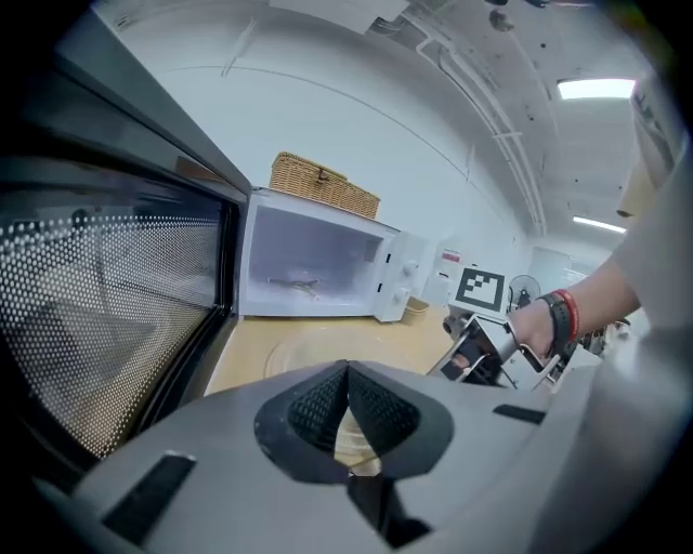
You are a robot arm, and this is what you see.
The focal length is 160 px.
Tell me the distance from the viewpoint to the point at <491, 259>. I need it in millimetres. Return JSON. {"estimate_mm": 2250}
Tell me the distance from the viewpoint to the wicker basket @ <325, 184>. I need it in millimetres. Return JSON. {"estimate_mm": 353}
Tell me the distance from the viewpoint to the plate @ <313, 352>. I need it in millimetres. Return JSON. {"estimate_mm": 268}
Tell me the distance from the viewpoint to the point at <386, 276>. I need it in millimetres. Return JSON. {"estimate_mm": 417}
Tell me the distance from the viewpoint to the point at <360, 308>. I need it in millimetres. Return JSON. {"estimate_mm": 417}
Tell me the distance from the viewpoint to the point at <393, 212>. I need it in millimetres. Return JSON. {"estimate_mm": 1341}
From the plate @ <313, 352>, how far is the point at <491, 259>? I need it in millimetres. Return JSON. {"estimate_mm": 3251}
